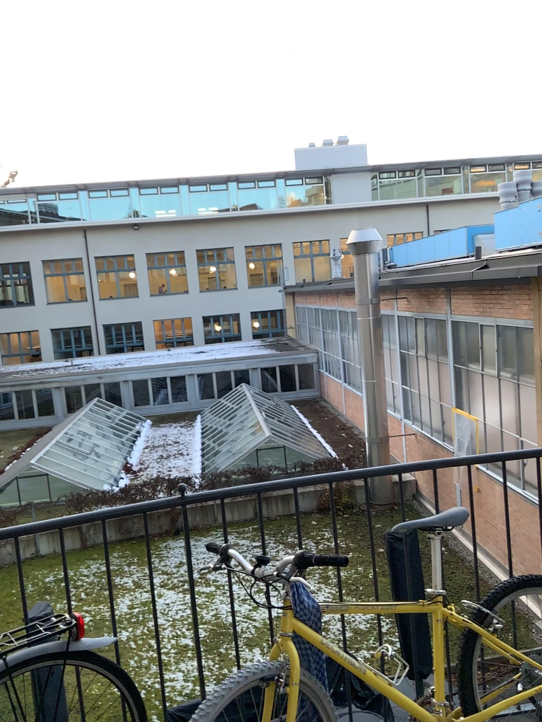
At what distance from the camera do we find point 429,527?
202 centimetres

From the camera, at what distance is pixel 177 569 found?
6.44 feet

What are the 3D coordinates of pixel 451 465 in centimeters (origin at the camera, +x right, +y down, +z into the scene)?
(65, 40, 214)

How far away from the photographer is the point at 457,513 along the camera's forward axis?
6.74 ft

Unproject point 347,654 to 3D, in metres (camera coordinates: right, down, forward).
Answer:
(0.26, 1.01, 2.02)

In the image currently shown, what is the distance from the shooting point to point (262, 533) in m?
2.17

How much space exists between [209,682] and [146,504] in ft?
1.98

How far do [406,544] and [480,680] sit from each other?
47 cm

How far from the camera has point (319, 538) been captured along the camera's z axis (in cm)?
226

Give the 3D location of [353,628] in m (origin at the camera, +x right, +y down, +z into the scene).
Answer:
(0.29, 0.96, 2.10)

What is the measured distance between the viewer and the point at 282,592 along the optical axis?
1.83 meters

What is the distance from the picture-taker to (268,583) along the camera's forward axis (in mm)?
1836

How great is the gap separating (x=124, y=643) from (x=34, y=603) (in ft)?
1.02

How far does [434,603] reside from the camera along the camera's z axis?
6.48ft

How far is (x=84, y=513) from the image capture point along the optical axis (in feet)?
6.14
